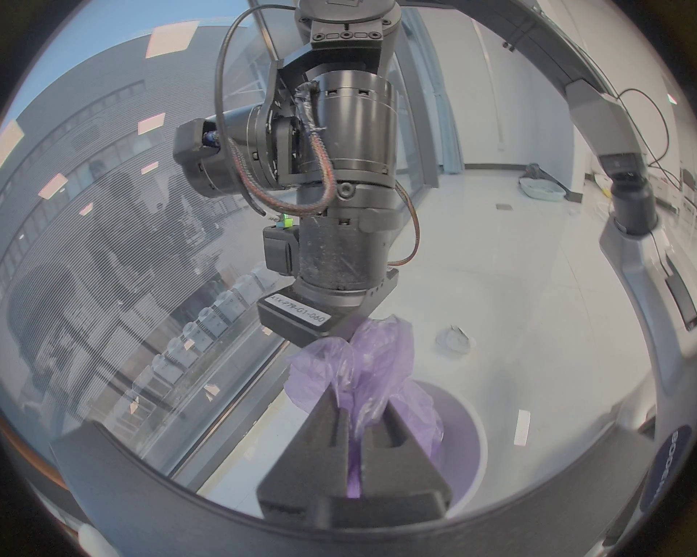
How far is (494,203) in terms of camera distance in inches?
44.54

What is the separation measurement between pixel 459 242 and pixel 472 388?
73.3 cm

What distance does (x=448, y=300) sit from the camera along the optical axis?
636 mm

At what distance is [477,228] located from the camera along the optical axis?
0.936m

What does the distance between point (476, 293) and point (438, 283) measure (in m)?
0.156

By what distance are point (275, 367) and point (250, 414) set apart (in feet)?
0.533

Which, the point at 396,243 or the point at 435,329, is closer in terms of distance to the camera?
the point at 435,329

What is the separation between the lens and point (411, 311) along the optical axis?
65.3 cm

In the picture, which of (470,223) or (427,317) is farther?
(470,223)

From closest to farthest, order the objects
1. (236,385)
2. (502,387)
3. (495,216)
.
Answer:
(502,387)
(236,385)
(495,216)

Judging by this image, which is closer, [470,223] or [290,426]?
[290,426]

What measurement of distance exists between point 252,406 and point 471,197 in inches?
72.93

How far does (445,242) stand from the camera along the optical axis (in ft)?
3.000

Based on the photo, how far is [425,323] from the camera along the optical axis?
0.595 metres

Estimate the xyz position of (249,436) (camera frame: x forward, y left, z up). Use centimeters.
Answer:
(40.9, 28.9, -45.8)

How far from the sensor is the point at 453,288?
0.672 meters

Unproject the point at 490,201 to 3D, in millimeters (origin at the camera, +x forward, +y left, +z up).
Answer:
(1175, -1100, 605)

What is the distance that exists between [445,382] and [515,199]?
1549 mm

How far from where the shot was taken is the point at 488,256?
0.743 meters

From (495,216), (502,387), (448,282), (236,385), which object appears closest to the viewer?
(502,387)

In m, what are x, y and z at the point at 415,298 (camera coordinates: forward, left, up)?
(0.695, -0.254, -0.072)

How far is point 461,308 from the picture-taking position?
59.1 cm

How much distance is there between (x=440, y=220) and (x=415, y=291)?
2.170 feet
